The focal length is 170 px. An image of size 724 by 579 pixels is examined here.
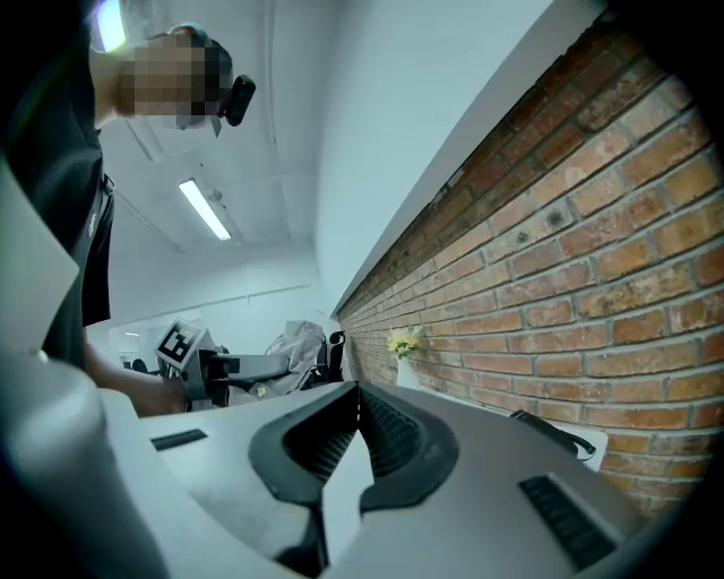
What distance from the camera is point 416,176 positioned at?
1.227ft

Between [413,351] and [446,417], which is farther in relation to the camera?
[413,351]

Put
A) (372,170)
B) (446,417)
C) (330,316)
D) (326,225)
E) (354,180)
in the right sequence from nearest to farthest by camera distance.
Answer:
(446,417) → (372,170) → (354,180) → (326,225) → (330,316)

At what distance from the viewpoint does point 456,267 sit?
487 millimetres

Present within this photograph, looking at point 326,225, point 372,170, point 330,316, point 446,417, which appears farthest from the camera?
point 330,316

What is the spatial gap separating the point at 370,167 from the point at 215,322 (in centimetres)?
335.7

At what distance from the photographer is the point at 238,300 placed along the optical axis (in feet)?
8.666

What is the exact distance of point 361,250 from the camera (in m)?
0.859

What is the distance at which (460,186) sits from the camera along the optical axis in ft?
1.293

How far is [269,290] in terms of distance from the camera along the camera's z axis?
9.332 ft

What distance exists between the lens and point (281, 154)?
145.5cm

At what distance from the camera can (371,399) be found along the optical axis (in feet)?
0.298

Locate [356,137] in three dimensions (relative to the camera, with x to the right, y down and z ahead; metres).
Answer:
(-0.025, -0.722, 0.626)

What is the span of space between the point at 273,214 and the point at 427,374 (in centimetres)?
287.9

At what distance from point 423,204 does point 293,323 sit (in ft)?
1.649

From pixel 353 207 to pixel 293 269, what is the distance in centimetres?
252.6

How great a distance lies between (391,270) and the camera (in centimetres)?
88.2

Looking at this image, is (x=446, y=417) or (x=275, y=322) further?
(x=275, y=322)

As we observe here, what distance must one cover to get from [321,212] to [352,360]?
199.7 centimetres

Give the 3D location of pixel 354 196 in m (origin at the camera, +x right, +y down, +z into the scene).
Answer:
(-0.039, -0.498, 0.802)

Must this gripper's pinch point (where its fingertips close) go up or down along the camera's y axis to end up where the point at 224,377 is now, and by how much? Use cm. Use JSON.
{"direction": "down", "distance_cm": 5.4}

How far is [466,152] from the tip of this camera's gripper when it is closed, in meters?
0.493

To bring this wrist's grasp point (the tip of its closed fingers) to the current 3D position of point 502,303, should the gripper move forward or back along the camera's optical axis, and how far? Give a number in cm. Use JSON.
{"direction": "forward", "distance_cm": 25.0}

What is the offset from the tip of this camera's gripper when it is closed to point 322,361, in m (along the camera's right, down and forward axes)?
(-0.610, 1.015, 2.433)

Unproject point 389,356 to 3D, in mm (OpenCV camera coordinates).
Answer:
(183, 425, 1096)

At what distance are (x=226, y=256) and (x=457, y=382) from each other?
3821 mm

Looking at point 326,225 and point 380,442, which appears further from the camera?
point 326,225
